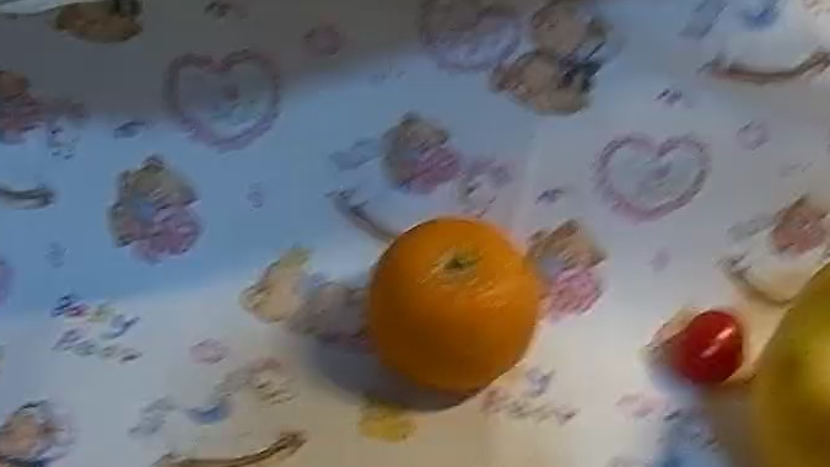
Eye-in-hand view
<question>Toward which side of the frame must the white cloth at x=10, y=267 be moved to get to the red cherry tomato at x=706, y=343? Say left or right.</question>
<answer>right</answer>
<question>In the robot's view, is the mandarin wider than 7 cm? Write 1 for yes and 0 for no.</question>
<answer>0</answer>
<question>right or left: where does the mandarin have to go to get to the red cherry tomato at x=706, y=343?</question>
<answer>right</answer>
